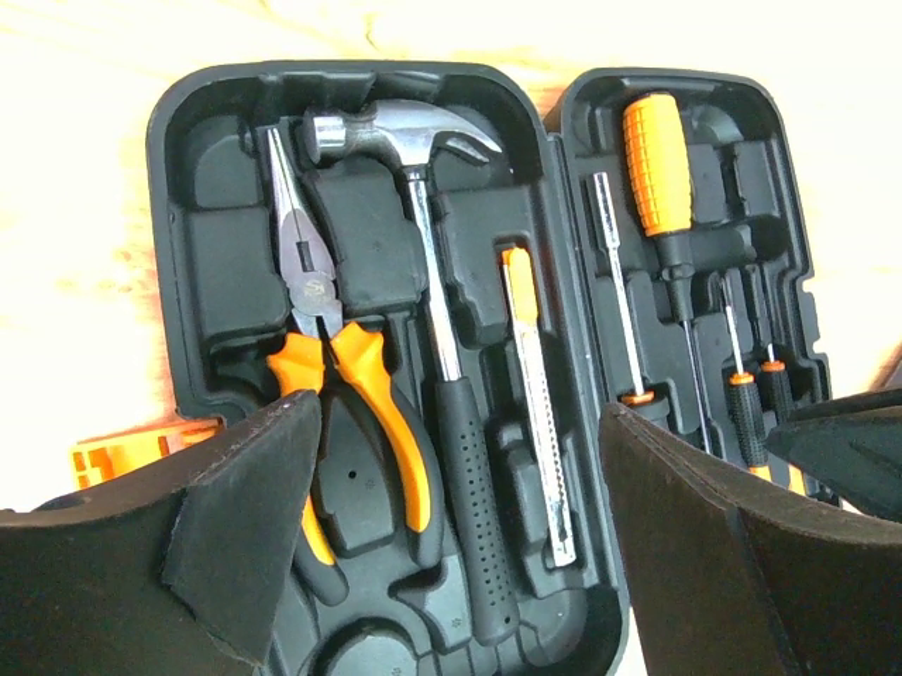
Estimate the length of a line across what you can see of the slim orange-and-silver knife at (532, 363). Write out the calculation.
Physical size ≈ 12.9 cm
Endpoints: (514, 248), (565, 565)
Size in pixels = sqrt((565 - 514)^2 + (565 - 248)^2) = 321 px
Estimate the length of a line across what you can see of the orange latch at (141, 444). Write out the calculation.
Physical size ≈ 4.8 cm
Endpoints: (72, 469), (208, 421)
Size in pixels = sqrt((208 - 72)^2 + (469 - 421)^2) = 144 px
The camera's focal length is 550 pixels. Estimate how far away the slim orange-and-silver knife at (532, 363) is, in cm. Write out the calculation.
Distance from the camera = focal length * physical size / size in pixels = 550 * 12.9 / 321 = 22.1 cm
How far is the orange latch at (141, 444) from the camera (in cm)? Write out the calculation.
Distance from the camera = focal length * physical size / size in pixels = 550 * 4.8 / 144 = 18.3 cm
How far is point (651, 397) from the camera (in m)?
0.245
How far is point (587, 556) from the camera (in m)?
0.225
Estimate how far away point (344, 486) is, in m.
0.192
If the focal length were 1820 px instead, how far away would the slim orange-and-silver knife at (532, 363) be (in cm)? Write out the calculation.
Distance from the camera = focal length * physical size / size in pixels = 1820 * 12.9 / 321 = 73.1 cm
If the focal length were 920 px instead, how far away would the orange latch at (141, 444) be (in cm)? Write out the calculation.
Distance from the camera = focal length * physical size / size in pixels = 920 * 4.8 / 144 = 30.7 cm
